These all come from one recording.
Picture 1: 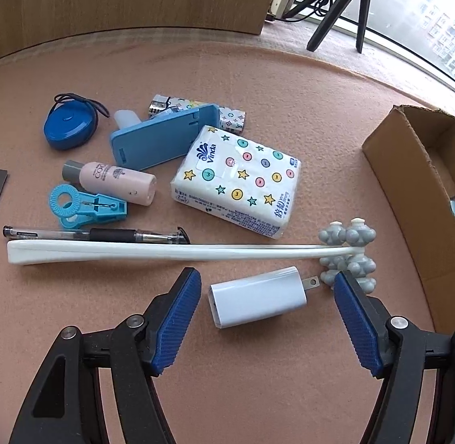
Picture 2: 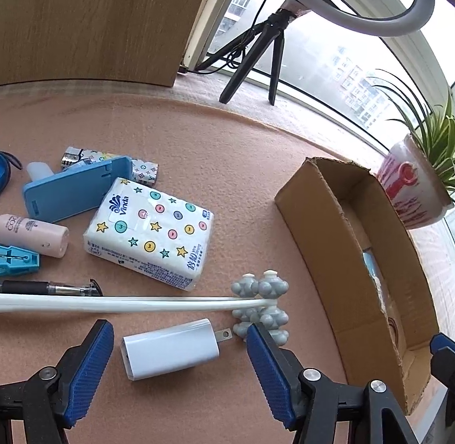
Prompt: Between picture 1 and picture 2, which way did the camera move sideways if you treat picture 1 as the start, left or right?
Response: right

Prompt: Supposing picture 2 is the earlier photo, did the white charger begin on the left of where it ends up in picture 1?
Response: yes

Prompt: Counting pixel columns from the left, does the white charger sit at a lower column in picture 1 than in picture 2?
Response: no

